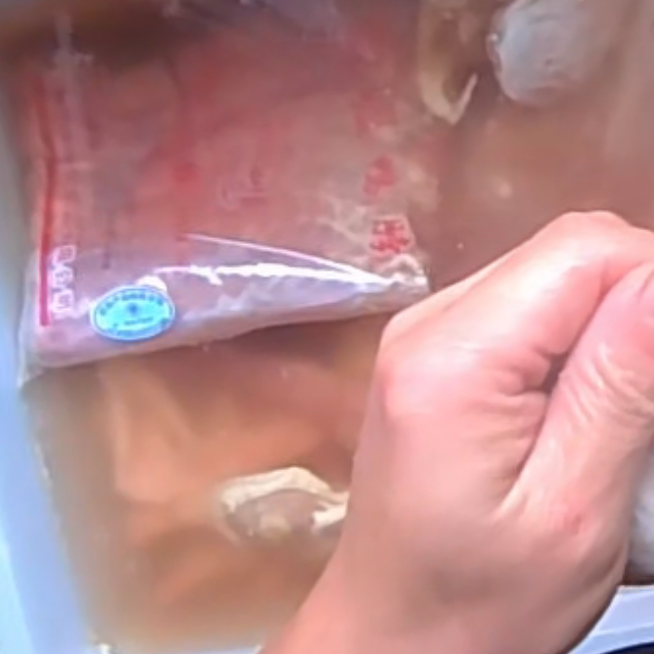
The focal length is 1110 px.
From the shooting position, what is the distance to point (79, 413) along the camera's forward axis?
0.599 m

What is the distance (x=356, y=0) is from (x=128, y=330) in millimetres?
192

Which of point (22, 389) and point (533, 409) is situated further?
point (22, 389)

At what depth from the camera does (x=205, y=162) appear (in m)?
0.567

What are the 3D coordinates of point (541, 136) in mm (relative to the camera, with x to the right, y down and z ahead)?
(104, -93, 532)

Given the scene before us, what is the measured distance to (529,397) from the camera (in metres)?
0.222

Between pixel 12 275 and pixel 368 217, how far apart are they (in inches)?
7.03

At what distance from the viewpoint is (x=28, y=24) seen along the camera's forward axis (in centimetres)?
55.7

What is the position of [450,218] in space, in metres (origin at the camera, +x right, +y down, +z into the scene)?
(0.061, -0.053, 0.536)

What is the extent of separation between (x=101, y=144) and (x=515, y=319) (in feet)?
1.299

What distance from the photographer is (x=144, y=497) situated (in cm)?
61.2

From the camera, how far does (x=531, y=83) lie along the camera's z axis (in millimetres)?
512

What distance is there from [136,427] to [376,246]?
0.169 meters

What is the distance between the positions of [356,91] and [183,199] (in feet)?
0.335

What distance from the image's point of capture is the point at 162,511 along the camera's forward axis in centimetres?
61.5

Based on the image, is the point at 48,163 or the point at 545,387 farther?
the point at 48,163

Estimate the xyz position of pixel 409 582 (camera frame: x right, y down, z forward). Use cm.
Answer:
(1.7, 5.3, 23.0)

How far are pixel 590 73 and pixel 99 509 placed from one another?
339mm

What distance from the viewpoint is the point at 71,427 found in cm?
60.0

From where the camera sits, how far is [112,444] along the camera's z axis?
606mm

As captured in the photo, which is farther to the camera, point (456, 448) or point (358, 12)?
point (358, 12)
